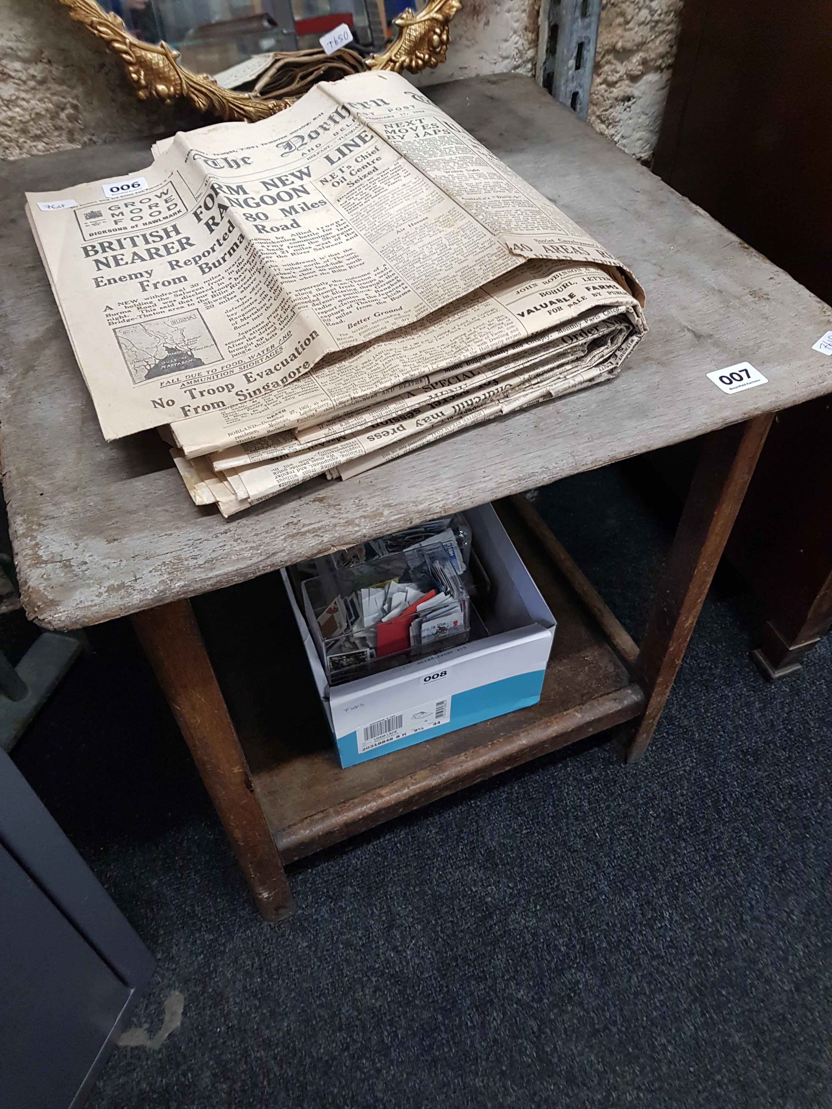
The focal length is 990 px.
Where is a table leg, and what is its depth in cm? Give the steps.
Position in the image: (694, 561)
Endpoints: (627, 761), (747, 422)
Size in pixels = √((747 − 627)² + (761 − 422)²) = 360 px
Real size ≈ 30.7 cm
Distance from the camera = focal length × real size ÷ size in pixels = 990 × 30.7 ÷ 360 = 84.4 cm
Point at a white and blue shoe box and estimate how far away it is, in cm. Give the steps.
Position in the image: (447, 671)
Endpoints: (336, 744), (540, 596)
Size in pixels = √((540 − 336)² + (744 − 596)²) = 252 px
Real size ≈ 23.5 cm
Distance from the camera = focal length × real size ÷ size in pixels = 990 × 23.5 ÷ 252 = 92.3 cm
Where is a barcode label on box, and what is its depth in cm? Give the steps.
Position in the image: (403, 724)
Endpoints: (358, 741), (449, 707)
Size in pixels = √((449 − 358)² + (741 − 707)²) = 97 px
Real size ≈ 9.1 cm
Distance from the camera = focal length × real size ÷ size in pixels = 990 × 9.1 ÷ 97 = 92.9 cm
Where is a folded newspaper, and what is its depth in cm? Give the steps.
Position in the image: (324, 290)
Endpoints: (58, 298), (635, 281)
Size in pixels = √((635 − 58)² + (298 − 281)²) = 577 px
Real size ≈ 39.5 cm
Distance from the camera = focal length × real size ÷ size in pixels = 990 × 39.5 ÷ 577 = 67.8 cm
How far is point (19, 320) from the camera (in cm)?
73.8
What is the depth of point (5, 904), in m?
0.745
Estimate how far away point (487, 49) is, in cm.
99.4
